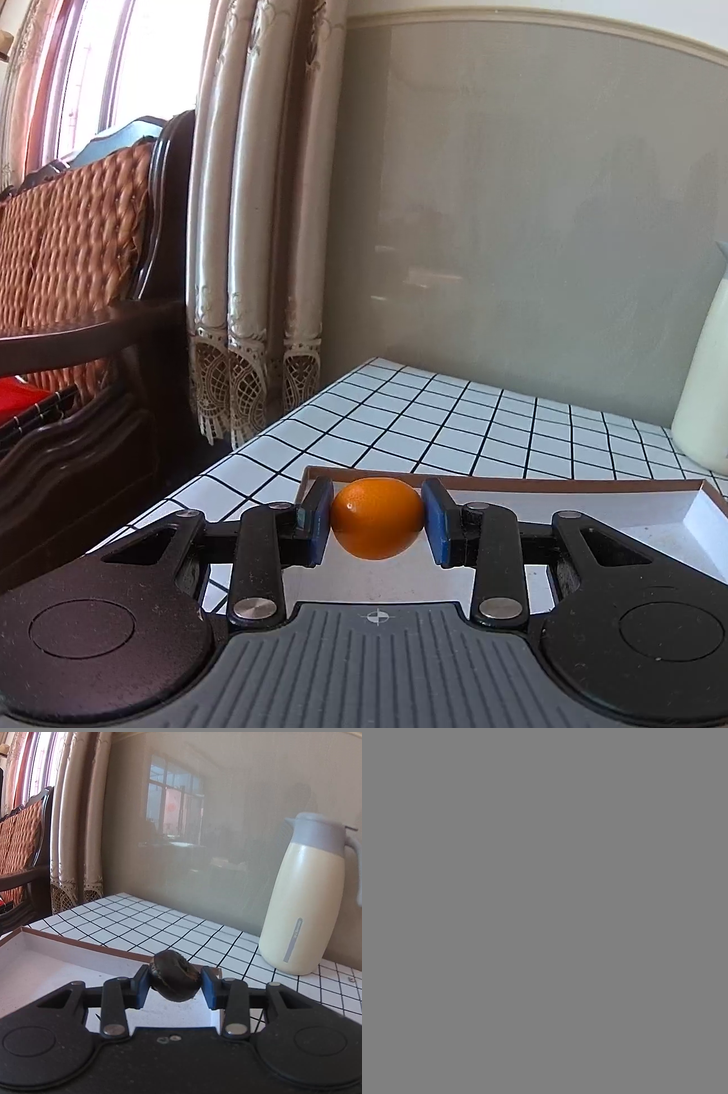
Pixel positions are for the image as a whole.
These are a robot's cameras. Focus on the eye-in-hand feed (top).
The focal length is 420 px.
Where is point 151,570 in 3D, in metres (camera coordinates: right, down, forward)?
(-0.041, 0.038, 0.065)

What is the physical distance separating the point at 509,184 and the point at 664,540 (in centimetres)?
46.8

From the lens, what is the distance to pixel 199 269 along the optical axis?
564 mm

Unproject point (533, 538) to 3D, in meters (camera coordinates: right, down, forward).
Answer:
(0.040, 0.041, 0.087)

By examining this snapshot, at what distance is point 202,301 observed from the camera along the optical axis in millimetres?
567

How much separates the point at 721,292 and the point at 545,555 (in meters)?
0.477

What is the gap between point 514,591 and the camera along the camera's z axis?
0.062 metres

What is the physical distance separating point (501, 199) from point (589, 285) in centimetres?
16.6

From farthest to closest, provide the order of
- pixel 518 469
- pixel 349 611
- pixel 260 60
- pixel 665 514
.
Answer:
pixel 260 60 > pixel 518 469 > pixel 665 514 > pixel 349 611

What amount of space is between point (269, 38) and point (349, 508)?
0.597m

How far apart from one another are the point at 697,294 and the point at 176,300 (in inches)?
30.29

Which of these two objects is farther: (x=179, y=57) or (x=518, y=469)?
(x=179, y=57)

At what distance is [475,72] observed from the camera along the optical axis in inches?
18.96

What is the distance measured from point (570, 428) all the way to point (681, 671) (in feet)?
1.521

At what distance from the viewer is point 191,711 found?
0.115 ft

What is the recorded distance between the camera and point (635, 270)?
464 millimetres

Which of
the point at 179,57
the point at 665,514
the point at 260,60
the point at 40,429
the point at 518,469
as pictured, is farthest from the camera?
the point at 179,57

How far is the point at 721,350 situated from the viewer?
343mm

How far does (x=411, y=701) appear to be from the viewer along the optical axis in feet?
0.130

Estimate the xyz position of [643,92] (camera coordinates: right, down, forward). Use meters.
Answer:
(0.376, -0.382, 0.386)

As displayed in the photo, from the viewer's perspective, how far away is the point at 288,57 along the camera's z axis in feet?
1.529

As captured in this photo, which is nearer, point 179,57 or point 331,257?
point 331,257

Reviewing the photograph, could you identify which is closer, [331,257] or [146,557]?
[146,557]
